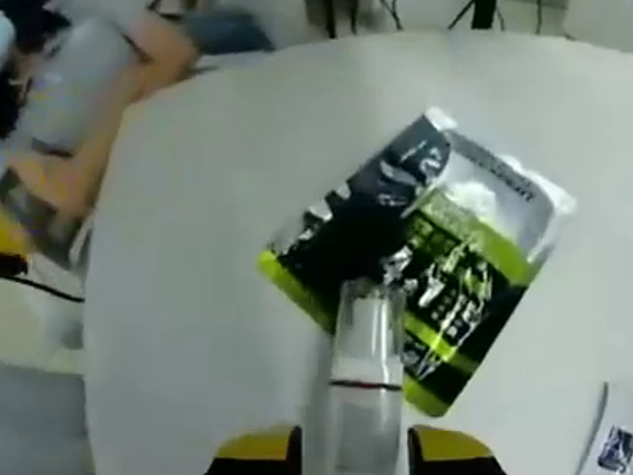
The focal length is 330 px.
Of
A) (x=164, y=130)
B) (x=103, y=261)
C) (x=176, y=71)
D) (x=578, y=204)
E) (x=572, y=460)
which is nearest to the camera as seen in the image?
(x=572, y=460)

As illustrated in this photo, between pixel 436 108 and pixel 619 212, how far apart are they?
0.154m

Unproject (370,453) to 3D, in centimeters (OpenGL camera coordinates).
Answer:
(1.6, -7.1, -9.2)

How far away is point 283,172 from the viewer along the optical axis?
20.4 centimetres

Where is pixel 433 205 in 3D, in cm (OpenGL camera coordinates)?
(6.2, 1.8, -17.3)

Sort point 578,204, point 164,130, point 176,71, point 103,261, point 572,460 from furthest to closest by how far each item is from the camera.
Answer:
point 176,71
point 164,130
point 103,261
point 578,204
point 572,460

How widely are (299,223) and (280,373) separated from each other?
3.10 inches

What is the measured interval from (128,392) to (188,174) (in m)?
0.144

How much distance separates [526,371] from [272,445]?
0.118 m

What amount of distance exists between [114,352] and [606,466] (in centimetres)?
27.3

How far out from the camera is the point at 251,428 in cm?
12.9

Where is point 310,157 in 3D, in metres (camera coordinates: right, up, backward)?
(-0.005, 0.051, -0.208)

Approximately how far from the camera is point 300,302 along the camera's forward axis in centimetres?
15.8

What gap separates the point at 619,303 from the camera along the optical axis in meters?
0.130

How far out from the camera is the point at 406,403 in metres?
0.127

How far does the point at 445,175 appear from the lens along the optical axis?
183 millimetres

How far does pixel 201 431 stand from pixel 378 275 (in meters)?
0.114

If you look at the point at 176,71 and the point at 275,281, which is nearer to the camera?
the point at 275,281

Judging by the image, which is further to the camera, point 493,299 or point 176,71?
point 176,71

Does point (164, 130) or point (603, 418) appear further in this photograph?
point (164, 130)

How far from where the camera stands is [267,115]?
0.783ft

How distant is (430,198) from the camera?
17.6 centimetres

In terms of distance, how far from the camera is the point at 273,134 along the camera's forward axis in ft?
0.739
